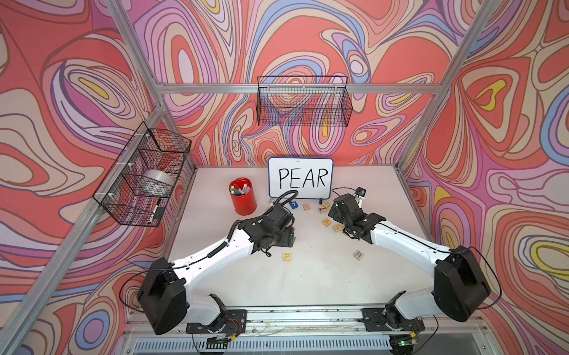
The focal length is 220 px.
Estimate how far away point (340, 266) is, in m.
0.883
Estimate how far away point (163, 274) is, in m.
0.421
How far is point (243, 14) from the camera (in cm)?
74.5
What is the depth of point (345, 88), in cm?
89.1
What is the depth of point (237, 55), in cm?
83.8
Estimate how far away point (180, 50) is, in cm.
81.8
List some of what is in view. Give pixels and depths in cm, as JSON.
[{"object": "wooden block blue R", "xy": [358, 254], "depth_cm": 89.4}, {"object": "white tape roll in basket", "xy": [154, 182], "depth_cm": 70.6}]
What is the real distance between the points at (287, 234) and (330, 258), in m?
0.277
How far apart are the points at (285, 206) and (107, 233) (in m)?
0.568
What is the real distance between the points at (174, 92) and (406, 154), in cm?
119.7
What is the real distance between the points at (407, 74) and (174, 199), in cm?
119.9
